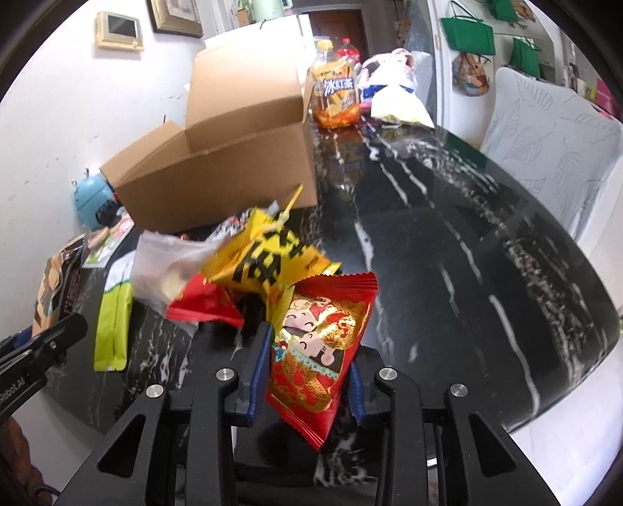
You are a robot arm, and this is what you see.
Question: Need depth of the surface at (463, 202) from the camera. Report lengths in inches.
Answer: 8.3 in.

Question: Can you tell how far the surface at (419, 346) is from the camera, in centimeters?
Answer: Maybe 12.6 cm.

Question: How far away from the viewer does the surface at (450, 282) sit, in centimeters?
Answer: Depth: 15.1 cm.

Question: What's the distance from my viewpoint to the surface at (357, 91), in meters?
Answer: That's 0.393 m.

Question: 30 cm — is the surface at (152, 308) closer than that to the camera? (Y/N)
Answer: Y

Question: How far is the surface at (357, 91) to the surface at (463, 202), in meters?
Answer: About 0.351 m.

